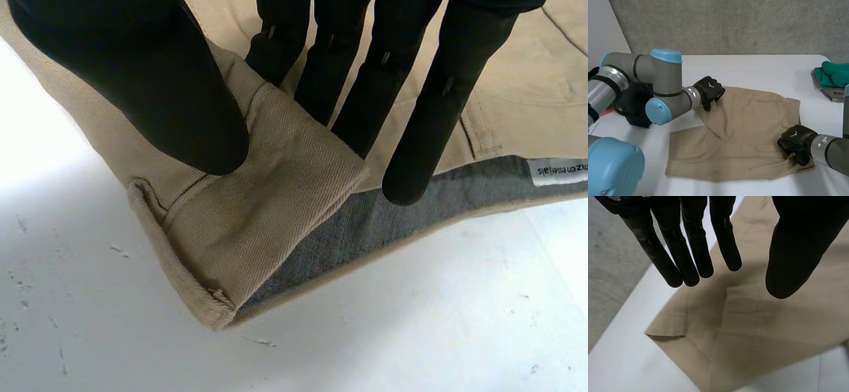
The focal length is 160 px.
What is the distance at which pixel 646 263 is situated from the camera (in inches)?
22.53

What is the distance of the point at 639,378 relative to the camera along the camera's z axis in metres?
0.251

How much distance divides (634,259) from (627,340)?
0.308 m

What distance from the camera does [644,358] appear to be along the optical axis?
0.894 ft

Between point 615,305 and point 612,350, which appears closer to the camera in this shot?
point 612,350

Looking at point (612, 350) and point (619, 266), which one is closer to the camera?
point (612, 350)

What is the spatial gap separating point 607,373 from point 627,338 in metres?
0.073

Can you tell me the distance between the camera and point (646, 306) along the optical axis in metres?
0.398

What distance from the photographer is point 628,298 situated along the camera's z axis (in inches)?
20.28

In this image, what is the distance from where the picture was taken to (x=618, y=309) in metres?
0.501

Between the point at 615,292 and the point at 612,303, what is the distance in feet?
0.114

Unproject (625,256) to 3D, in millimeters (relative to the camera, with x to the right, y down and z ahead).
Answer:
(-306, -128, 523)

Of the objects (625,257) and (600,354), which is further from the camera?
(625,257)

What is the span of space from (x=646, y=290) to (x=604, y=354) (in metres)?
0.186

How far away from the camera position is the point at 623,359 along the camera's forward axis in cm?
31.3

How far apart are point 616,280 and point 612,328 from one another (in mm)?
150

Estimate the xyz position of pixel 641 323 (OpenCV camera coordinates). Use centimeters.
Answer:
(-17.4, 6.3, 35.8)

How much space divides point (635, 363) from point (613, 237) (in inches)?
16.48

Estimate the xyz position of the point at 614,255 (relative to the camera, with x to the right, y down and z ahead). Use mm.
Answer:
(-327, -127, 498)

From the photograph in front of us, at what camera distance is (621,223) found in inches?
20.33

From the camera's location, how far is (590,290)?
0.449 metres
